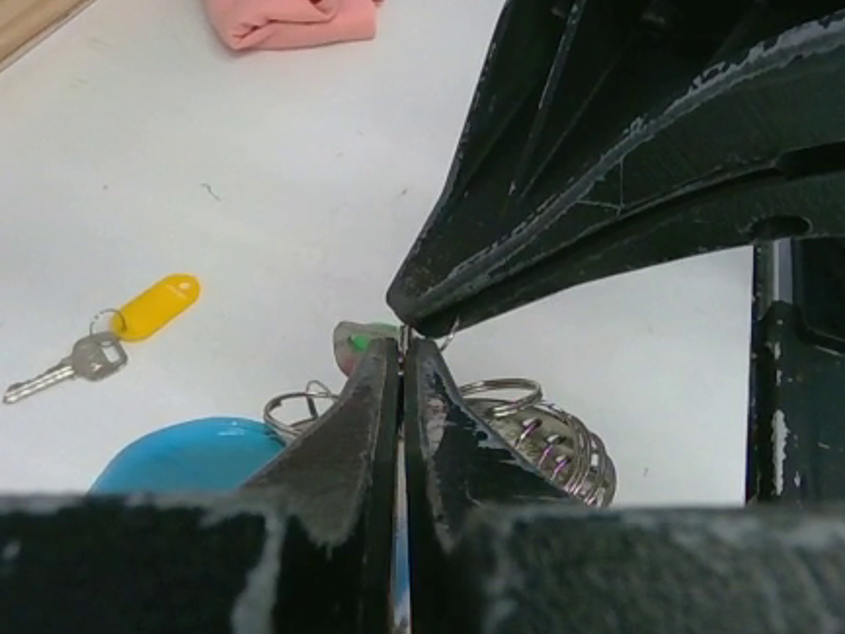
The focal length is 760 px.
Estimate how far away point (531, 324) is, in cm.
38.9
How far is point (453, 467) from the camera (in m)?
0.09
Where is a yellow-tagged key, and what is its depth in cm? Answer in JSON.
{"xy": [174, 295], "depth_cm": 37.3}
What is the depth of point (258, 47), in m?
0.54
